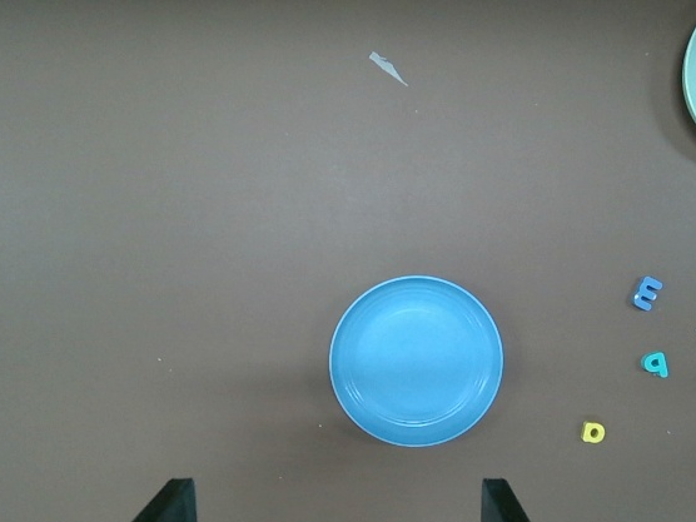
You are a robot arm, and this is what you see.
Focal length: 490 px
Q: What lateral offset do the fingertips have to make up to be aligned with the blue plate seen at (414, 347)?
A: Right by 0.06 m.
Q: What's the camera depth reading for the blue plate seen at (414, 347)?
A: 0.57 m.
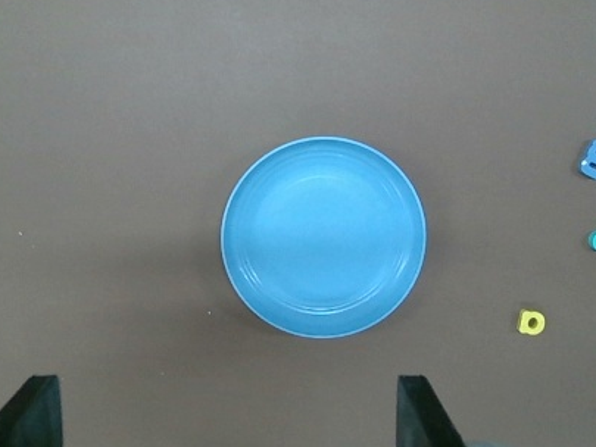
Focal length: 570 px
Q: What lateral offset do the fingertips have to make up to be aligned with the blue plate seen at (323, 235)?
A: Right by 0.07 m.
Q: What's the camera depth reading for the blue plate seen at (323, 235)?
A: 0.57 m.
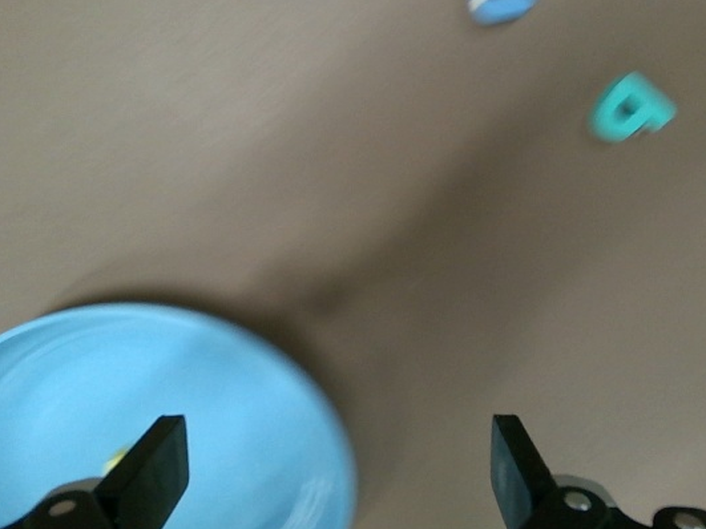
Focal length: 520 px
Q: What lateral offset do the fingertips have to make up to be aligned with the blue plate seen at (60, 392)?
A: Left by 0.14 m.
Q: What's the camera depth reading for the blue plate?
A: 0.24 m.
